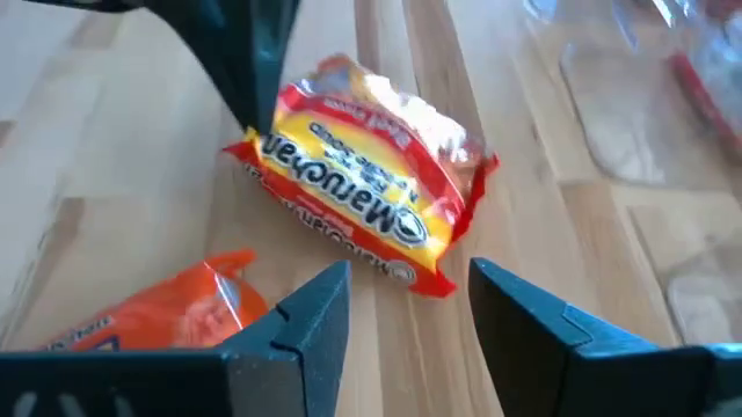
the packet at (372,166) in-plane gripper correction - Left 1.3 cm, up 0.9 cm.
